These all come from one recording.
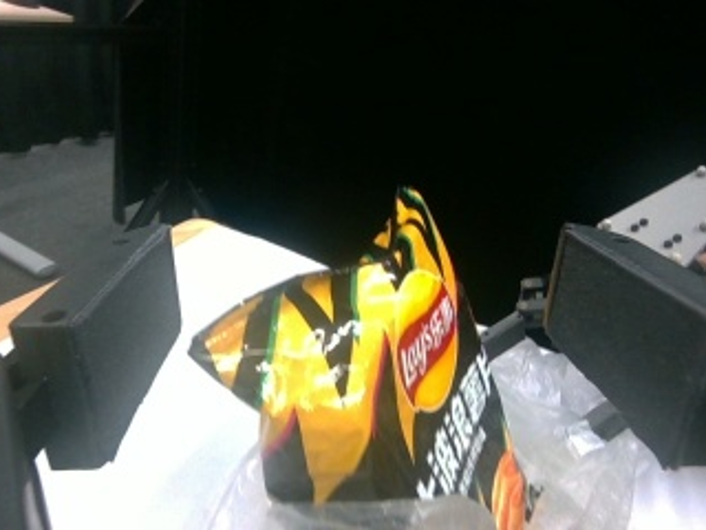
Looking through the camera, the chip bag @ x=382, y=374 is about 16.6 centimeters away.
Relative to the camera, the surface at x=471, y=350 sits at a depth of 23.3 centimeters.
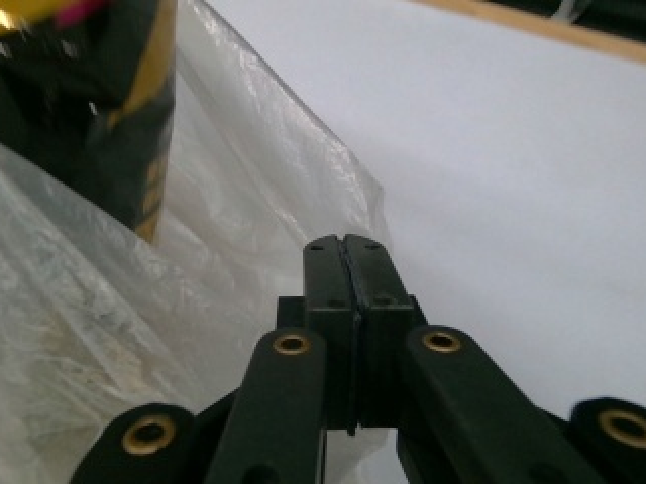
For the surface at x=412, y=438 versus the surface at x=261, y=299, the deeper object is the surface at x=261, y=299.
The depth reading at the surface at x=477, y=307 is 20.1 centimeters.
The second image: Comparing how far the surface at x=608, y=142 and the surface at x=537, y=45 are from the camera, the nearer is the surface at x=608, y=142.
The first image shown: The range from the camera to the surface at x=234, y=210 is 153.9 centimeters.
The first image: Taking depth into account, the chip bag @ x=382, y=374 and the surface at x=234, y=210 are 144.5 centimeters apart.
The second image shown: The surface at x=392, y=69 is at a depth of 29.1 centimeters.
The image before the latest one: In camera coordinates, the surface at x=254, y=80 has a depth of 131.3 centimeters.
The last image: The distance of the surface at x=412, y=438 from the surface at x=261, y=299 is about 13.4 centimeters.
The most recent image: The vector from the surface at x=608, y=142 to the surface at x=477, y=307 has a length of 12.7 centimeters.
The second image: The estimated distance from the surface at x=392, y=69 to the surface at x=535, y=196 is 12.7 centimeters.
